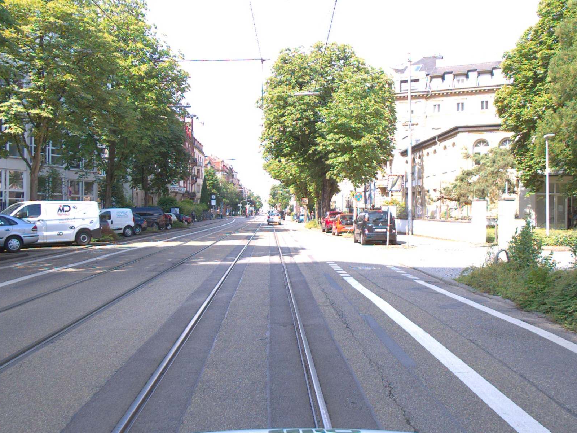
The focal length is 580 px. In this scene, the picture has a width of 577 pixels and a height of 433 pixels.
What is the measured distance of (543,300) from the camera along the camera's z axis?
379 inches

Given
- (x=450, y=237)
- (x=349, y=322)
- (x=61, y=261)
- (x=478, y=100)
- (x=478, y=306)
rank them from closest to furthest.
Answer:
(x=349, y=322), (x=478, y=306), (x=61, y=261), (x=450, y=237), (x=478, y=100)

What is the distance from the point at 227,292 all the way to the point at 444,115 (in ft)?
225

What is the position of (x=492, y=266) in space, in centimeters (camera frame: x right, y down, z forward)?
(502, 117, 1439)

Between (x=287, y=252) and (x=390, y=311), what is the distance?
12.4 m

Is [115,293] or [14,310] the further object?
[115,293]

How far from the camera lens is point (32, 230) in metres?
22.8

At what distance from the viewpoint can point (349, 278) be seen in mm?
13759

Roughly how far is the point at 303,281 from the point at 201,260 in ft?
19.0

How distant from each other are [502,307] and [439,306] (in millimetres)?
1195

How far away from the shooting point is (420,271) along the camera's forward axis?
54.7ft

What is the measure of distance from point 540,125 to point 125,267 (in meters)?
24.7

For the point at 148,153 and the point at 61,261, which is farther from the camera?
the point at 148,153

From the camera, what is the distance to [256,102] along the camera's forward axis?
5180 centimetres

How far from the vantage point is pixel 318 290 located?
1131 cm

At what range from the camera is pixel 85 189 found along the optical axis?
5533 cm

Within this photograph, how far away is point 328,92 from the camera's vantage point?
57439 mm

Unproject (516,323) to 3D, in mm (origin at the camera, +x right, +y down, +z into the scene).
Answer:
(3256, 1451, 8331)

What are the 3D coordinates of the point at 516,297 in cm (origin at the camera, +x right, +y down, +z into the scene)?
(417, 142, 1068)

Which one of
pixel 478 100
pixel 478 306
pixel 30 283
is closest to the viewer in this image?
pixel 478 306

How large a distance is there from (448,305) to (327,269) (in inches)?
238

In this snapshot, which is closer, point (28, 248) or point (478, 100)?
point (28, 248)

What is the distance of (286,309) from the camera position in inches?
360
